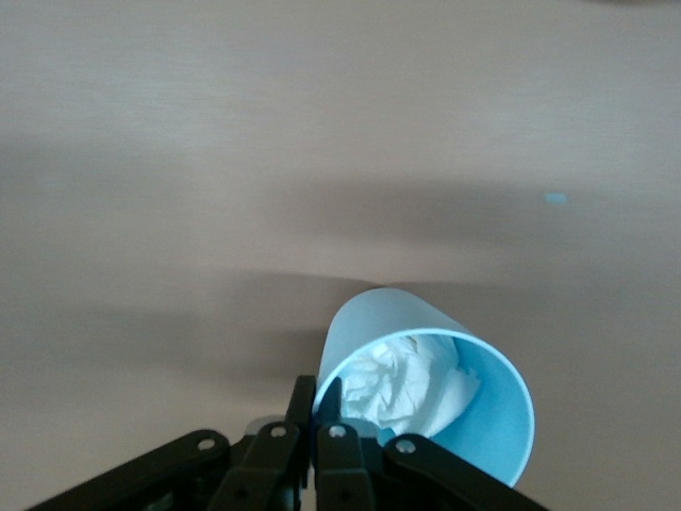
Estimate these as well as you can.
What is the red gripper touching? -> The gripper is black; it's at a cup's rim.
Say how far the spot at (336, 384) is from the cup at (492, 431). No need to be exact. -> Close to 68 millimetres.
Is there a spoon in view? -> No, there is no spoon in view.
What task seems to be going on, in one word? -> Grasping
